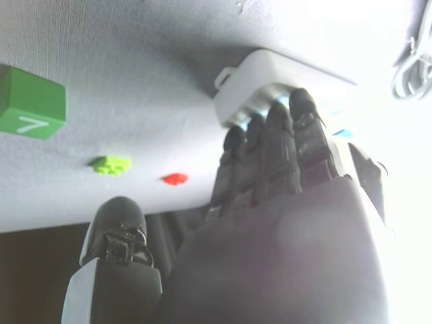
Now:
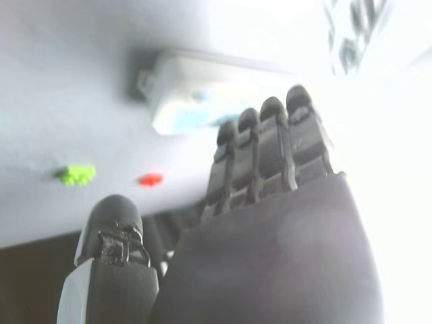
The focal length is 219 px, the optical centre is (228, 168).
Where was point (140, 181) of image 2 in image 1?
[165, 179]
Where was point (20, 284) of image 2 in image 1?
[19, 270]
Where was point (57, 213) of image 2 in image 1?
[72, 202]
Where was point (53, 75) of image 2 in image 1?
[140, 59]
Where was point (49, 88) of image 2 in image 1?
[130, 72]
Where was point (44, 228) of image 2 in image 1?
[53, 215]
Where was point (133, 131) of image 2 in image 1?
[184, 128]
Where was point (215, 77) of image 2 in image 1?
[302, 84]
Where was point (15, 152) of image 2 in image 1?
[63, 136]
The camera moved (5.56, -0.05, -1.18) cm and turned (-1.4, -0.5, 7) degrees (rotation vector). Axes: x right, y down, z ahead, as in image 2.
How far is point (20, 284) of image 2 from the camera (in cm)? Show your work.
In image 1: (19, 270)
Lens distortion: too large to triangulate
Depth ≈ 52.6 cm
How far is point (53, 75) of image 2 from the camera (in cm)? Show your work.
In image 1: (140, 59)
Lens distortion: small
With the camera's turn undone = (140, 59) rotated by (1.4, 0.5, -7) degrees = (128, 64)
Shift in x = 128 − 53 = 75 px
Pixels from centre = 128 − 228 = -100 px
Depth = (focal length × move right − pixels from centre × move ahead) / shift = (219 × 5.56 − (-100) × (-1.18)) / 75 = (1217.64 − 118) / 75 = 1099.64 / 75 = 14.7 cm
